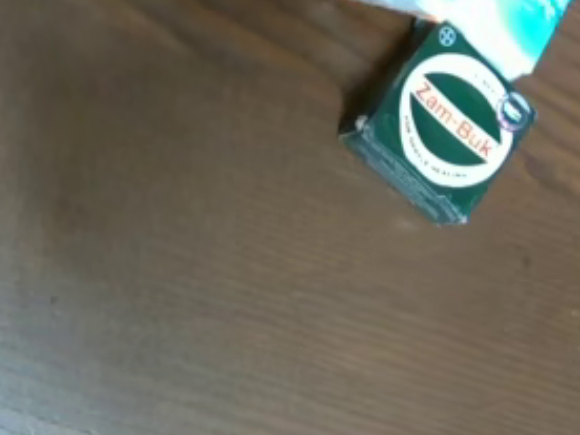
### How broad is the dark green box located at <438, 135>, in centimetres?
Around 6.1 cm, I'd say.

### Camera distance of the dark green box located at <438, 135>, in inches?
Close to 11.2 in.

